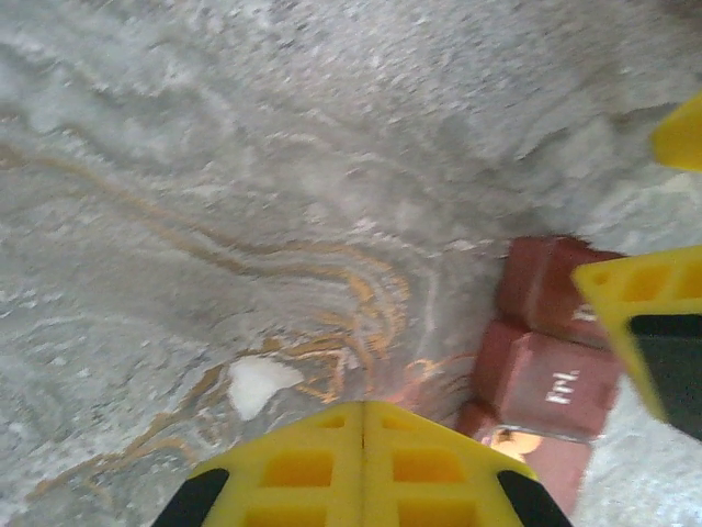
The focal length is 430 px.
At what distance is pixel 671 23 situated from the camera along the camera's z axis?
15.0 cm

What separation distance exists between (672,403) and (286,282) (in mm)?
101

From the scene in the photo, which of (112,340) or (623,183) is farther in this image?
(623,183)

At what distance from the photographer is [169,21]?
114 millimetres

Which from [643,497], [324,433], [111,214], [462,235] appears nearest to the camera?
[324,433]

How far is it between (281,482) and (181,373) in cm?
7.1

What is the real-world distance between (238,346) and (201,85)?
75mm

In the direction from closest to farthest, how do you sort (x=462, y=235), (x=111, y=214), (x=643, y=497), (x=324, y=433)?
(x=324, y=433) < (x=111, y=214) < (x=462, y=235) < (x=643, y=497)

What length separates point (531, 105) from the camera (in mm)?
141

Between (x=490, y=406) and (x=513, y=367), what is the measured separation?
0.052 feet

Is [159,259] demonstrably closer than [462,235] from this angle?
Yes

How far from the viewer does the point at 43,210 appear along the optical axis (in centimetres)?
11.2

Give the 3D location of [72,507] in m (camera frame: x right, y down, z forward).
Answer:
(-0.081, 0.069, 0.121)

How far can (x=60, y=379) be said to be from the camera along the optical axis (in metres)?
0.117

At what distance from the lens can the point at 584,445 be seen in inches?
5.22

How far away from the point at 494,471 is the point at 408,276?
81mm

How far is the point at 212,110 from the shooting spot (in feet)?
0.390

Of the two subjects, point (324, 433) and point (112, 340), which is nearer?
point (324, 433)

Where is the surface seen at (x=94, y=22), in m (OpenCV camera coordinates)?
(-0.068, -0.063, 0.110)

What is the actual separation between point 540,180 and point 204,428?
133 millimetres

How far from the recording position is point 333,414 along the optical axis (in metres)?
0.079

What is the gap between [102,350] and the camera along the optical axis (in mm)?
119

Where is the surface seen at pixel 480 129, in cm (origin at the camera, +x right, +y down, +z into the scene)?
(4.0, -4.3, 13.8)
